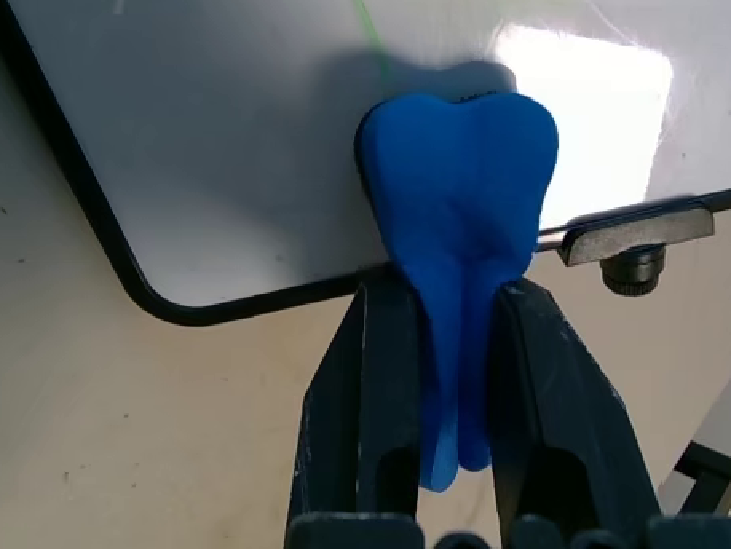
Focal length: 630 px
the spot at pixel x=426, y=259 camera depth: 4.1 inches
the blue eraser near x=455, y=201 camera depth: 4.0 inches
the spot at pixel x=543, y=31 camera range: 4.2 inches
distance the spot at pixel x=426, y=259 to the blue eraser near x=455, y=201: 0.4 inches
estimated depth of the spot at pixel x=417, y=312: 4.1 inches
depth at the spot at pixel x=201, y=257: 4.6 inches
